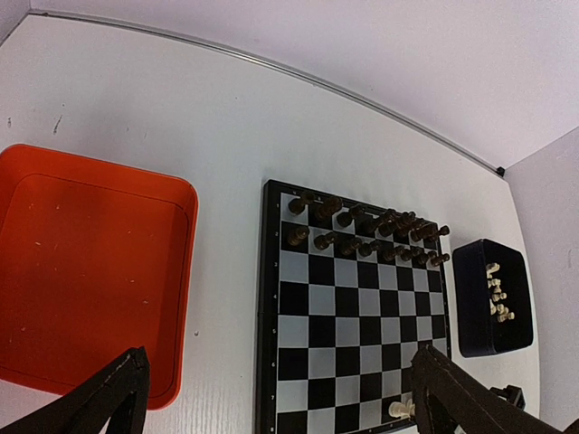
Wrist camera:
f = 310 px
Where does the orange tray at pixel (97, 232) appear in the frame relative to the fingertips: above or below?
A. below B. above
B
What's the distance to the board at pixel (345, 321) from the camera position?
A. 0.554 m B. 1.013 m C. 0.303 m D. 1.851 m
C
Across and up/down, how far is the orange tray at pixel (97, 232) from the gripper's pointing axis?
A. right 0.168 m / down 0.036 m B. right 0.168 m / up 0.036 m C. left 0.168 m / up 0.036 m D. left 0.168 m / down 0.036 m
D
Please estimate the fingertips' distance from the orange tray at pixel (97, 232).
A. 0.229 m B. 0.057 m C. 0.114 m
A
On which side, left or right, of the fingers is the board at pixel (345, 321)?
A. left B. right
B
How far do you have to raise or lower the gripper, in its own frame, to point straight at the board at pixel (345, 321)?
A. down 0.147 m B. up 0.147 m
A
